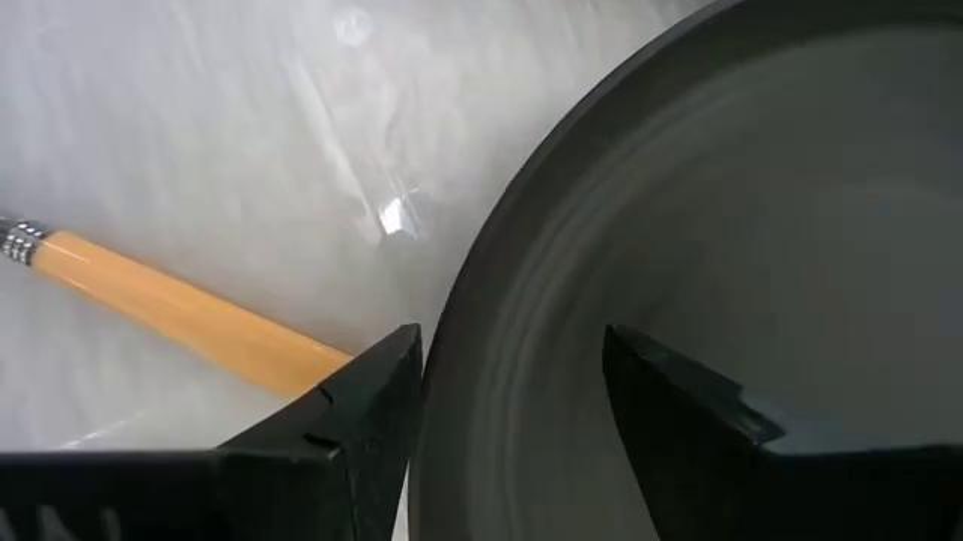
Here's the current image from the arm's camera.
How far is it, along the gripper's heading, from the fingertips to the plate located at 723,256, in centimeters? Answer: 3.6 cm
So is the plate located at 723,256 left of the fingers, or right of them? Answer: right
